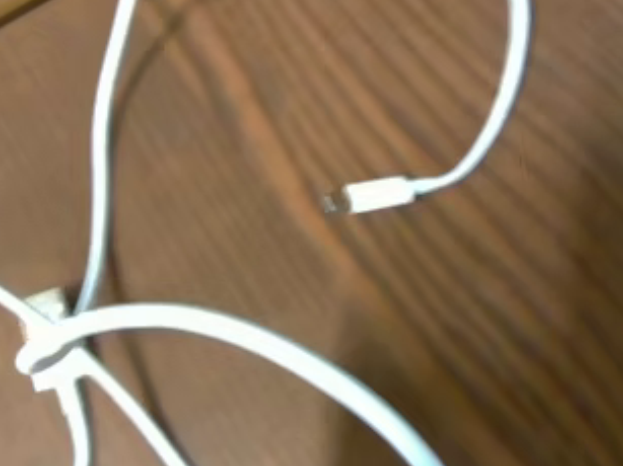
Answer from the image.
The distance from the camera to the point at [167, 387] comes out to 7.0 in.
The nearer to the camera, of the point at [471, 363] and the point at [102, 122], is the point at [471, 363].
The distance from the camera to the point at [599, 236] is 7.3 in.
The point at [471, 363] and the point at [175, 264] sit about 3.5 in from each other.
